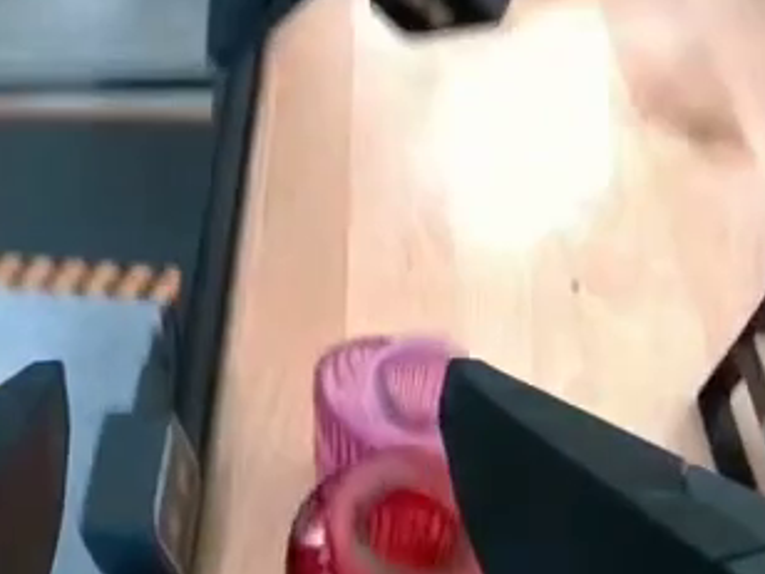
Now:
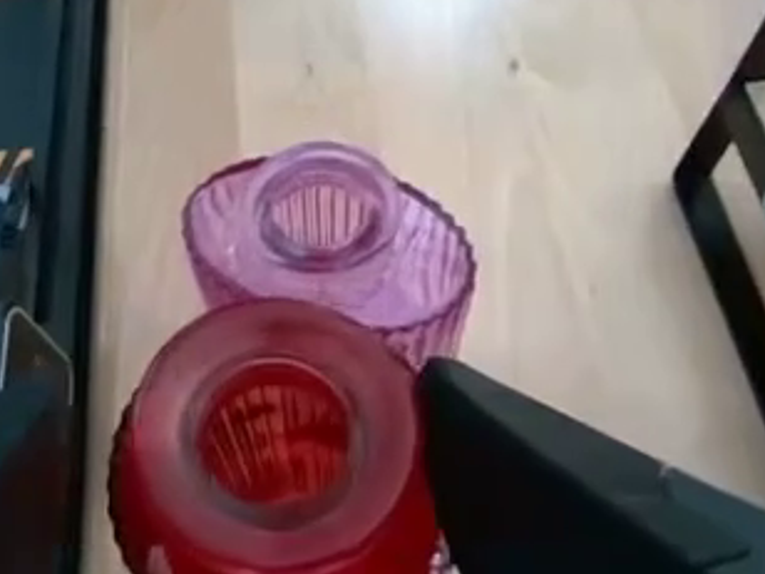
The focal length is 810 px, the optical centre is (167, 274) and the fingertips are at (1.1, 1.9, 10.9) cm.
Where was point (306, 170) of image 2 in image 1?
[417, 354]
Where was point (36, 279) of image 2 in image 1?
[174, 394]
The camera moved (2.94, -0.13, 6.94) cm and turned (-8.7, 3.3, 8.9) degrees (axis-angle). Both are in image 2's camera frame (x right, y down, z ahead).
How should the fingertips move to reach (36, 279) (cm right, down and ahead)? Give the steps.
Match in image 1: (174, 394)
Lens distortion: small
Corrected for the turn = (174, 394) rotated by (8.7, -3.3, -8.9) degrees = (136, 272)
Shift in x = 136 − 36 = 100 px
Pixels from centre = 136 − 167 = -31 px
Depth = (focal length × move right − pixels from centre × move ahead) / shift = (810 × 2.94 − (-31) × 6.94) / 100 = (2381.4 − (-215.14)) / 100 = 2596.54 / 100 = 26.0 cm
Right of the camera = (x − centre x) × depth / focal length = (36 − 167) × 26.0 / 810 = -4.2 cm
Down from the camera = (y − centre y) × depth / focal length = (279 − 274) × 26.0 / 810 = 0.2 cm
Offset = (right, down, depth) − fingertips = (-4.2, 0.2, 26.0) − (1.1, 1.9, 10.9) = (-5.3, -1.7, 15.1) cm
If I closed now, would that point be between the fingertips? no
